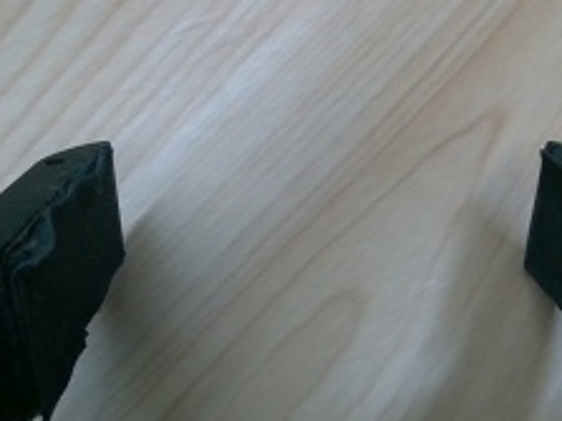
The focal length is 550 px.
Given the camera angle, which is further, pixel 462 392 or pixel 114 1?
pixel 114 1

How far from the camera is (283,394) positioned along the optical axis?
0.097 m

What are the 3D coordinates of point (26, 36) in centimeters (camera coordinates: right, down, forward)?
(-5.8, -3.9, 12.3)

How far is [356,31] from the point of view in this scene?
12.4 cm

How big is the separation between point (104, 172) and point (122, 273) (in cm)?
2.4

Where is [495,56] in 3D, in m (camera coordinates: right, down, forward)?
(0.049, -0.035, 0.122)

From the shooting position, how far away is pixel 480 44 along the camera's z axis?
12.3 cm

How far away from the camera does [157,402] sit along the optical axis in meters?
0.097

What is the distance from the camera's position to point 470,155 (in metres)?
0.113

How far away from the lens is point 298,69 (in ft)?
0.394

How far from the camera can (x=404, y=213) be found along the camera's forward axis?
0.109 m

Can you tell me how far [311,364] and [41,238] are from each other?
0.170ft

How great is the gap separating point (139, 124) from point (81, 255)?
4.2 centimetres

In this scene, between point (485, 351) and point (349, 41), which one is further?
point (349, 41)

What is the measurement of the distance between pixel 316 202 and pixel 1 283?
2.42 inches

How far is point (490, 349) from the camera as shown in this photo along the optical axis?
0.328 ft

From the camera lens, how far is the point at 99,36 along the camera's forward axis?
0.123m

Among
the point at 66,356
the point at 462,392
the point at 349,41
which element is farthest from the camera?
the point at 349,41

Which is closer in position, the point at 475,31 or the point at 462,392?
the point at 462,392

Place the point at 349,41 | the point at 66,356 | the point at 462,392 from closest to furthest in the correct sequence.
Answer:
the point at 66,356
the point at 462,392
the point at 349,41

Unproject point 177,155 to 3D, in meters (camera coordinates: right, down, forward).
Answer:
(-0.021, -0.012, 0.113)

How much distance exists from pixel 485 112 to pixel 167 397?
0.282ft
